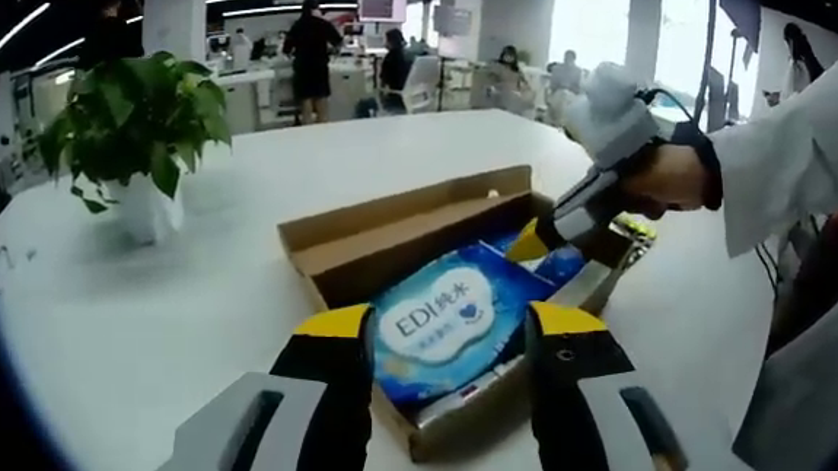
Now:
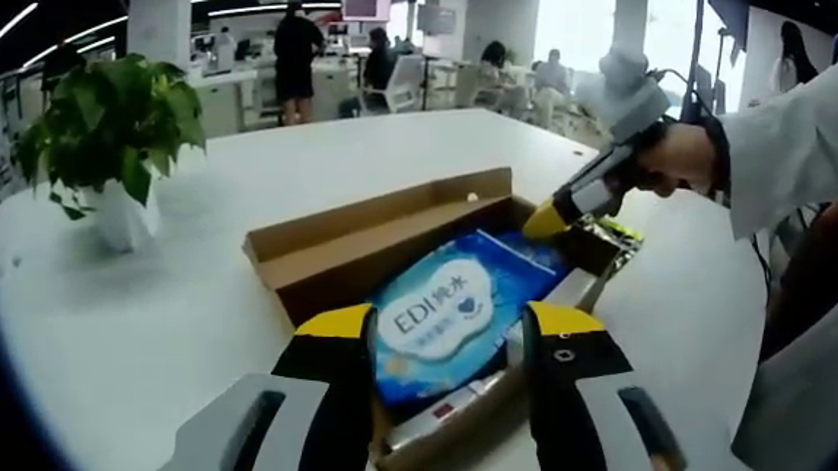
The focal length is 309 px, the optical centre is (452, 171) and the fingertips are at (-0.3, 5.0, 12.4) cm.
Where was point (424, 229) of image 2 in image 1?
[449, 222]
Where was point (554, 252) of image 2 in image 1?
[571, 246]
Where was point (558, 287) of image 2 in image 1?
[568, 284]
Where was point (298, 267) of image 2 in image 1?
[329, 256]
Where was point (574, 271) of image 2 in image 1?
[589, 264]
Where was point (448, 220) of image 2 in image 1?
[471, 214]
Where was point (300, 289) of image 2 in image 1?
[335, 275]
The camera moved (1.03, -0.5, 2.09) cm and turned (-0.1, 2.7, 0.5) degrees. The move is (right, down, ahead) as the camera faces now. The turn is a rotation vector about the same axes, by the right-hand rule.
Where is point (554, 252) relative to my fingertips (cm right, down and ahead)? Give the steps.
In image 1: (571, 246)
Lens distortion: small
Corrected for the turn = (571, 246) rotated by (0.1, -2.7, -0.5) degrees = (555, 243)
Parallax in y = 243 - 252 = -9 px, too small to triangulate
Depth by eye ≈ 32.2 cm
Right of the camera ≈ 11.3 cm
Down from the camera ≈ 9.0 cm
From the fingertips = (right, down, depth) - fingertips = (11.3, 9.0, 32.2) - (-0.3, 5.0, 12.4) = (11.6, 4.0, 19.8) cm
If I closed now, would that point be between the fingertips? no
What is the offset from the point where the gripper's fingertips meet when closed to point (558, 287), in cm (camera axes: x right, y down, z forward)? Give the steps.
In image 1: (568, 284)
Lens distortion: too large to triangulate
Depth by eye ≈ 26.1 cm
Right of the camera ≈ 9.9 cm
Down from the camera ≈ 10.8 cm
From the fingertips = (right, down, depth) - fingertips = (9.9, 10.8, 26.1) - (-0.3, 5.0, 12.4) = (10.2, 5.8, 13.7) cm
If I closed now, would that point be between the fingertips? no
